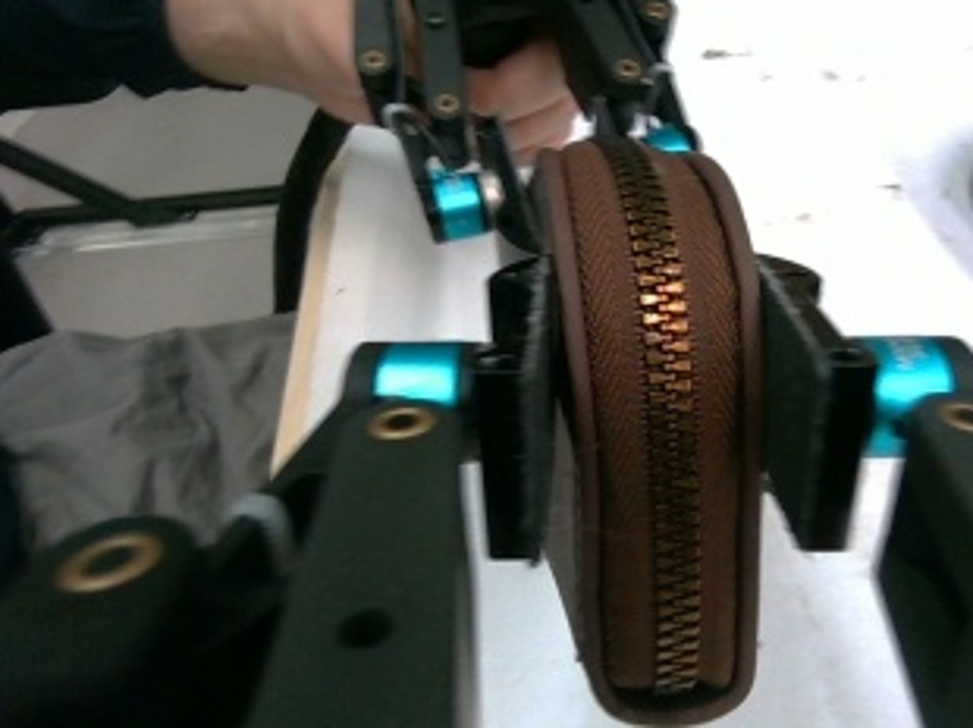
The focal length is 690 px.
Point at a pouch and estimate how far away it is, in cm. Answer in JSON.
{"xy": [651, 600], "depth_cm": 10.3}
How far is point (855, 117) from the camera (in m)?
0.36
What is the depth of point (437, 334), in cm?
26.0
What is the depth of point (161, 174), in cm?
138.4
